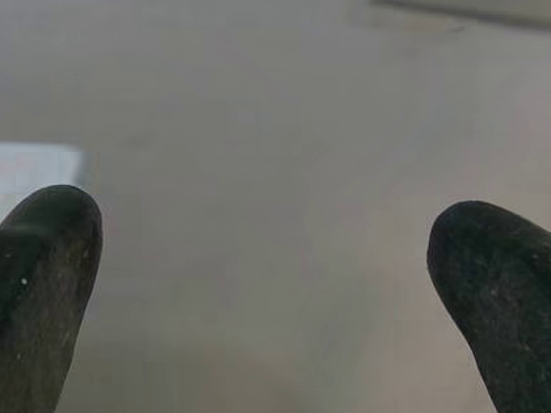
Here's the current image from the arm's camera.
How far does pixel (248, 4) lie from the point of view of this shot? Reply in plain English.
Relative to the camera, pixel (248, 4) sits at a depth of 47.9 centimetres.
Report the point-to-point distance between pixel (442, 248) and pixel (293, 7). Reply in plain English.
The 3D distance between pixel (442, 248) and pixel (293, 7) comes to 43.0 centimetres.
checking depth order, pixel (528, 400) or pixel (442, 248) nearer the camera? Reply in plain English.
Looking at pixel (528, 400) and pixel (442, 248), the camera sits closer to pixel (528, 400).
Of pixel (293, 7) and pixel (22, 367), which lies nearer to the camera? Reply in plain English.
In the comparison between pixel (293, 7) and pixel (22, 367), the closer to the camera is pixel (22, 367).
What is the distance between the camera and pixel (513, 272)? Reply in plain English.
The distance between the camera and pixel (513, 272) comes out to 8.1 centimetres.
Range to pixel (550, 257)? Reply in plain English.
Pixel (550, 257) has a depth from the camera of 7.8 centimetres.
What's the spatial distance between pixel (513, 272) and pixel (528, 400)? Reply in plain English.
Going straight from pixel (513, 272) to pixel (528, 400) covers 1.8 centimetres.
